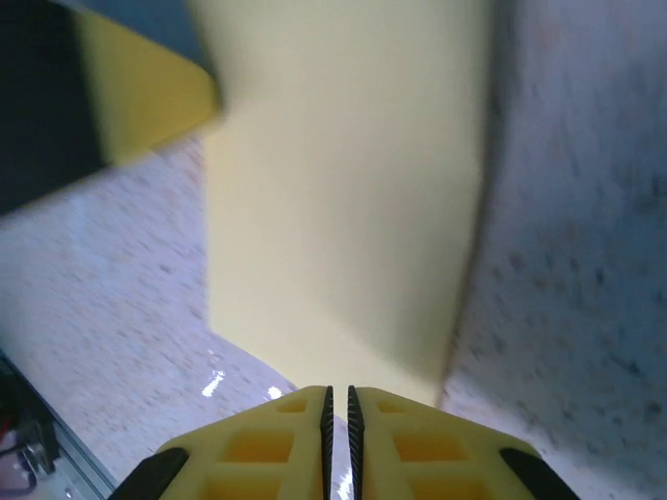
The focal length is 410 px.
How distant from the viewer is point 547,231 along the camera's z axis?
0.079 meters

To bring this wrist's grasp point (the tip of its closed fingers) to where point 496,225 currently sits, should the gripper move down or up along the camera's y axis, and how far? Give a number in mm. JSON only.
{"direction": "up", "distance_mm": 41}

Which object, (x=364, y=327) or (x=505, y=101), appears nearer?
(x=505, y=101)

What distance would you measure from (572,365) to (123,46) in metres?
0.122

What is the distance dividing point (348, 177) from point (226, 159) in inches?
1.87

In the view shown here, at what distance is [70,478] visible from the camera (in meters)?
0.361

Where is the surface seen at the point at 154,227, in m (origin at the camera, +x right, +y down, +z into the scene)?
(-0.074, -0.011, 0.167)

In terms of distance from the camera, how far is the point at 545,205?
0.255ft

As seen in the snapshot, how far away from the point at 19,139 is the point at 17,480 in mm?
544

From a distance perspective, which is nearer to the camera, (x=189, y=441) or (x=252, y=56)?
(x=189, y=441)

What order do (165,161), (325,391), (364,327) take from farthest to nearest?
(165,161) > (364,327) > (325,391)

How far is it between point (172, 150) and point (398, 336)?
104mm

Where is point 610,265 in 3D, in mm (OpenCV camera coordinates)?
(50, 2, 74)

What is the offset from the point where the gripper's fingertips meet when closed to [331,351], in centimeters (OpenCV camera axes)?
(-0.2, -0.5, 3.0)

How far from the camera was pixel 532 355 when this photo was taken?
86 mm

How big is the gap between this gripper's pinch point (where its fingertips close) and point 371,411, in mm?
20

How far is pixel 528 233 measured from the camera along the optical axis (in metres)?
0.081

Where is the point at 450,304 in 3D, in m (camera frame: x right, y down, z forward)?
(0.027, 0.012, 0.095)

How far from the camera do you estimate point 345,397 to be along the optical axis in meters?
0.124

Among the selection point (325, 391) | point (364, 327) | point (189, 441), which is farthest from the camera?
point (364, 327)

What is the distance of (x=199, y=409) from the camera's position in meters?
0.183

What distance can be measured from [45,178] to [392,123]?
8.0 cm

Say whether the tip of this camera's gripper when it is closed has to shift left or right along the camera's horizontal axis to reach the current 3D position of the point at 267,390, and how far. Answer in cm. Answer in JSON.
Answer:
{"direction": "left", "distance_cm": 2.6}

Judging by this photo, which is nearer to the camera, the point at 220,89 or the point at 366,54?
the point at 366,54

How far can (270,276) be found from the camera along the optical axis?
0.131 meters

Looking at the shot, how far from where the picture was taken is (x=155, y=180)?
158 millimetres

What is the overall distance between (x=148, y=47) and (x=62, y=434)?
375 millimetres
